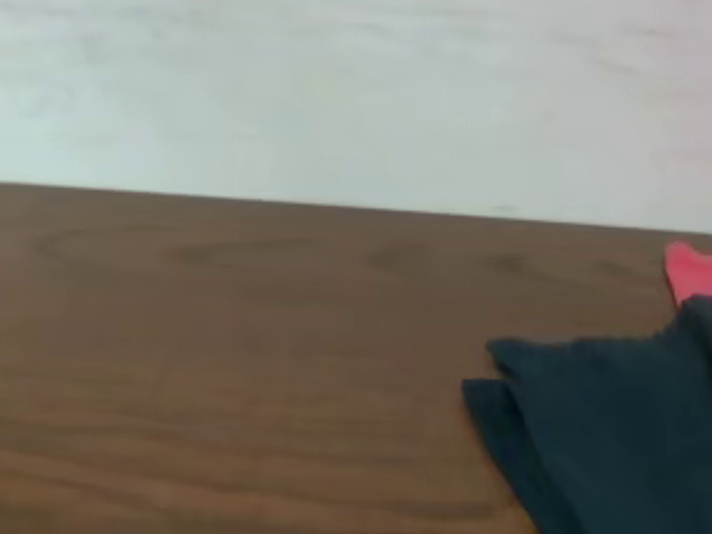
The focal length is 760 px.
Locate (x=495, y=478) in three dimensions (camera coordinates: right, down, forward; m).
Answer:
(0.064, 0.098, 0.347)

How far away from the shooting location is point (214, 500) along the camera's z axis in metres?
0.323

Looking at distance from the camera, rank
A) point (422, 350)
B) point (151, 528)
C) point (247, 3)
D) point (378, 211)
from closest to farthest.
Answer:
point (151, 528)
point (422, 350)
point (247, 3)
point (378, 211)

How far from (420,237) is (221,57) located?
195 mm

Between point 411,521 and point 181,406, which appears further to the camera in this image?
point 181,406

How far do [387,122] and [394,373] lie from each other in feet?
0.755

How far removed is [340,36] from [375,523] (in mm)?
356

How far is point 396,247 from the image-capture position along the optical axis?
549 mm

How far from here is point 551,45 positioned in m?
0.546

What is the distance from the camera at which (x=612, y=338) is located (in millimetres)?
421

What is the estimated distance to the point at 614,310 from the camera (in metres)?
0.488

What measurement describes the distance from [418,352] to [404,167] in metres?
0.199

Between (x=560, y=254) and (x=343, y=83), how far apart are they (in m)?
0.200

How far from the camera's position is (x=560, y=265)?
537mm

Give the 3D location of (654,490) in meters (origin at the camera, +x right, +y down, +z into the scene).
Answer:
(0.130, 0.098, 0.329)

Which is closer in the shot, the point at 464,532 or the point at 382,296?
the point at 464,532

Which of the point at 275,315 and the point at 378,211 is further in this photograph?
the point at 378,211

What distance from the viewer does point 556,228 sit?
23.37 inches

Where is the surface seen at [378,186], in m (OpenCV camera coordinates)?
(0.017, -0.062, 0.594)

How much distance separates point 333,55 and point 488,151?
5.30 inches

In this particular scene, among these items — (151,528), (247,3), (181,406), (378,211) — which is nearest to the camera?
(151,528)

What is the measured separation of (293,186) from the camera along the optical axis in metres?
0.597

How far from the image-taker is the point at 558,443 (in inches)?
13.71
